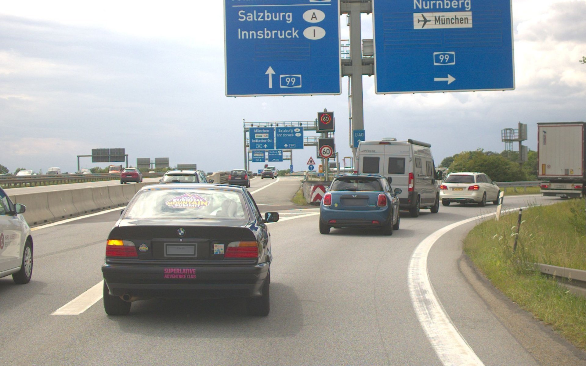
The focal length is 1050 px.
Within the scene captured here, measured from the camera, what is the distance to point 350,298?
12245mm

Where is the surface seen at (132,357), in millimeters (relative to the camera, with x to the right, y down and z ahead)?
(-1296, 1441, 8532)

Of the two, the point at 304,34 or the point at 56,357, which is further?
the point at 304,34

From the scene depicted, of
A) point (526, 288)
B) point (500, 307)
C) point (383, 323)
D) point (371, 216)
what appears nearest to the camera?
point (383, 323)

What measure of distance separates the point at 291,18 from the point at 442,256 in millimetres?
34784

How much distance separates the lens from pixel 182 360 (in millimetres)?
8354

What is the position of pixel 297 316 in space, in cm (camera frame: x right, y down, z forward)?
(7, 141, 1084)

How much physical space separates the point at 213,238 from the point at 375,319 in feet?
6.75

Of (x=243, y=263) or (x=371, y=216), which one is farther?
(x=371, y=216)

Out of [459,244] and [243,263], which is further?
[459,244]

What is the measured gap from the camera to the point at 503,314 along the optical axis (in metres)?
11.0

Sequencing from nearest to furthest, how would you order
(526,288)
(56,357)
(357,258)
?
(56,357) < (526,288) < (357,258)

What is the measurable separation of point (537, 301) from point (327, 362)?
4.11 meters

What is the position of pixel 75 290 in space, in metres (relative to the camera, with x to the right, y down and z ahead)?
(-2.70, 1.38, 13.08)

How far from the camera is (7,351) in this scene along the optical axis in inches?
336

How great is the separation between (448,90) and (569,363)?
4456 centimetres

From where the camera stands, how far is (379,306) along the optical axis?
458 inches

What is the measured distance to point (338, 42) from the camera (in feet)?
170

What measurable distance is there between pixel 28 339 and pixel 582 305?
544 centimetres

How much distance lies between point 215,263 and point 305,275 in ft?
17.1

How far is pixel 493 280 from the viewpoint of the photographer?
14.5 m

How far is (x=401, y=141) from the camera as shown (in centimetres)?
3395

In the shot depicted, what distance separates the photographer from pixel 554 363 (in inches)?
328
